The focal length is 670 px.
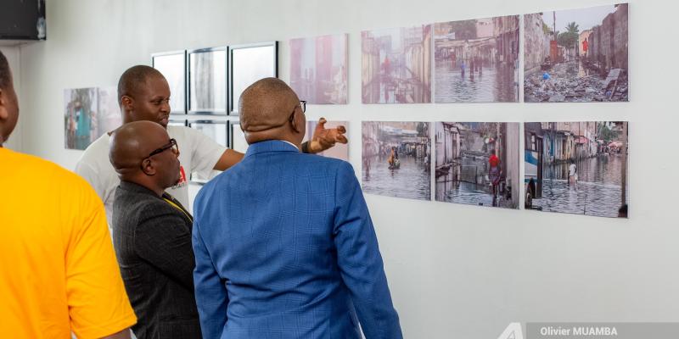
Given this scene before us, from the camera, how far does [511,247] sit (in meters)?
3.36

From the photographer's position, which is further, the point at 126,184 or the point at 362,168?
the point at 362,168

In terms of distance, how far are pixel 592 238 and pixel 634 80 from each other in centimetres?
73

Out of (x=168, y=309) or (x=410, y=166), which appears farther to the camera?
(x=410, y=166)

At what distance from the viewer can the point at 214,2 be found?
16.6 ft

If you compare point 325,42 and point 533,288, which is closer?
point 533,288

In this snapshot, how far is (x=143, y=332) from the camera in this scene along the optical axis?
2367 mm

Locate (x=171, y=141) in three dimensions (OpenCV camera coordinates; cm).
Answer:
(-66, -11, 260)

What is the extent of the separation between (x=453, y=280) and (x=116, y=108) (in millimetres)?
3729

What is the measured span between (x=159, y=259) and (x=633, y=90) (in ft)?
6.87

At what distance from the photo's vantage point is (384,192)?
3939mm

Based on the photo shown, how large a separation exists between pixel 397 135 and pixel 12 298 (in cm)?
262

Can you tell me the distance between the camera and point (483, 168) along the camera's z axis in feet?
11.3

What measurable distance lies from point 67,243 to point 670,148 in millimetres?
2393

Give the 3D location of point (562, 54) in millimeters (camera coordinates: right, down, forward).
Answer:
(1036, -535, 3102)

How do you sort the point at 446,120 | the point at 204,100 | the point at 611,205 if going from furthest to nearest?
the point at 204,100, the point at 446,120, the point at 611,205

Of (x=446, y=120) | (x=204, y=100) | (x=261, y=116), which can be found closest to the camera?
(x=261, y=116)

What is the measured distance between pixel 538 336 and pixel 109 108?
174 inches

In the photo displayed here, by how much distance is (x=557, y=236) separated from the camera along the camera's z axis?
10.5 feet

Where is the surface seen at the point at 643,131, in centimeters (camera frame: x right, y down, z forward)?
(131, -16, 288)

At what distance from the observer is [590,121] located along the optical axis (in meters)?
3.02

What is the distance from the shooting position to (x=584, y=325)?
3113 millimetres

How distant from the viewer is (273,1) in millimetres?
4566
